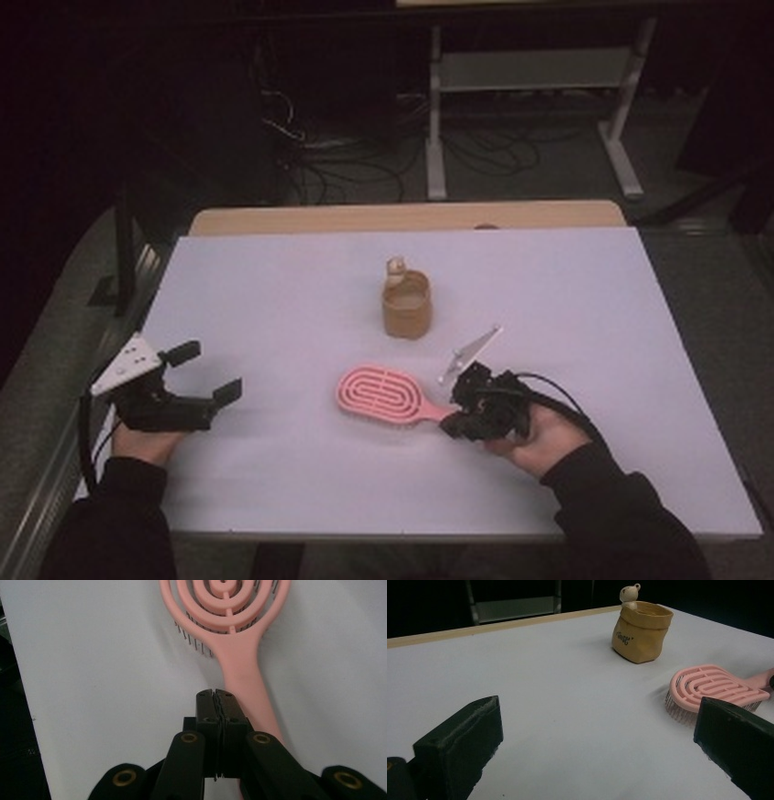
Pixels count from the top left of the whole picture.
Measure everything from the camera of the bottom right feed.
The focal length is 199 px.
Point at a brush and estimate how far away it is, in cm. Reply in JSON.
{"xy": [711, 685], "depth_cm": 23.1}
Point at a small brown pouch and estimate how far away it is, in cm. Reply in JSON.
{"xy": [640, 632], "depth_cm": 29.0}
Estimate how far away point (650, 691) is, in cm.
26.6
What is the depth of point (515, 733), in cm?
19.2
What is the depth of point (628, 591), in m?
0.293
